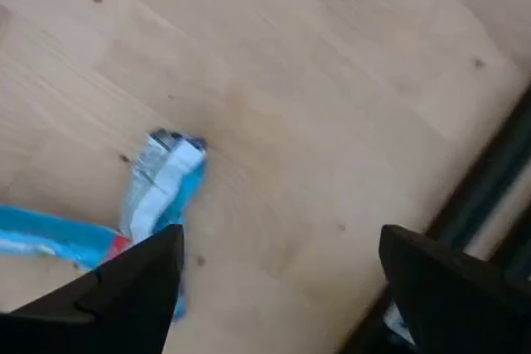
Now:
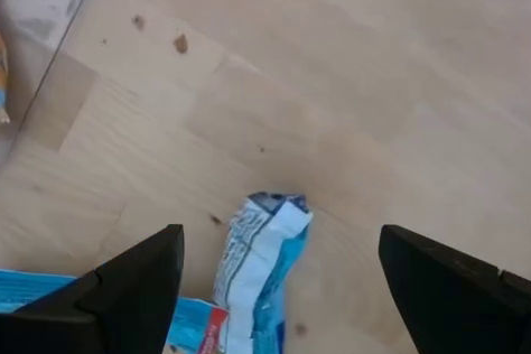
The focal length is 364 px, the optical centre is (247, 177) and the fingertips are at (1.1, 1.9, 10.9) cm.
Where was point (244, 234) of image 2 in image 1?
[148, 169]
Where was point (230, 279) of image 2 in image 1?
[133, 209]
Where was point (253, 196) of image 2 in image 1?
[155, 134]
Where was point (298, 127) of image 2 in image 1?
[202, 78]
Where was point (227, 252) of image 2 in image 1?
[132, 185]
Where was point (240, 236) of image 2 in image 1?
[144, 171]
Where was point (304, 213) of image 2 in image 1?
[198, 151]
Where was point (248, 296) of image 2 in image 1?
[147, 223]
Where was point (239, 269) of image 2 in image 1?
[141, 200]
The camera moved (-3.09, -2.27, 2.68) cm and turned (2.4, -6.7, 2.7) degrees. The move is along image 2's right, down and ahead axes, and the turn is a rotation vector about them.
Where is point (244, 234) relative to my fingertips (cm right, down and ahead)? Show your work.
Same point in image 1: (148, 169)
Lens distortion: small
With the camera's turn undone = (148, 169) rotated by (-2.4, 6.7, -2.7) degrees = (193, 188)
Disparity in x = 193 − 244 = -51 px
Pixels from centre = 193 − 247 = -54 px
Depth = (focal length × move right − pixels from centre × move ahead) ÷ disparity = (364 × (-3.09) − (-54) × 2.68) ÷ (-51) = (-1124.76 − (-144.72)) ÷ (-51) = -980.04 ÷ (-51) = 19.2 cm
Right of the camera = (x − centre x) × depth ÷ focal length = (244 − 247) × 19.2 ÷ 364 = -0.2 cm
Down from the camera = (y − centre y) × depth ÷ focal length = (234 − 177) × 19.2 ÷ 364 = 3.0 cm
From the fingertips = (right, down, depth) − fingertips = (-0.2, 3.0, 19.2) − (1.1, 1.9, 10.9) = (-1.3, 1.1, 8.3) cm
Would the fingertips close on that exact spot? no
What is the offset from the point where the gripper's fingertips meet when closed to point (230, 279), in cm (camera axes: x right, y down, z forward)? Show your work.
Same point in image 1: (133, 209)
Lens distortion: small
With the camera's turn undone = (133, 209) rotated by (-2.4, 6.7, -2.7) degrees = (180, 228)
Disparity in y = 228 − 279 = -51 px
Pixels from centre = 228 − 177 = 51 px
Depth = (focal length × move down − pixels from centre × move ahead) ÷ disparity = (364 × (-2.27) − 51 × 2.68) ÷ (-51) = (-826.28 − 136.68) ÷ (-51) = -962.96 ÷ (-51) = 18.9 cm
Right of the camera = (x − centre x) × depth ÷ focal length = (230 − 247) × 18.9 ÷ 364 = -0.9 cm
Down from the camera = (y − centre y) × depth ÷ focal length = (279 − 177) × 18.9 ÷ 364 = 5.3 cm
From the fingertips = (right, down, depth) − fingertips = (-0.9, 5.3, 18.9) − (1.1, 1.9, 10.9) = (-2.0, 3.4, 8.0) cm
Would the fingertips close on that exact spot? no
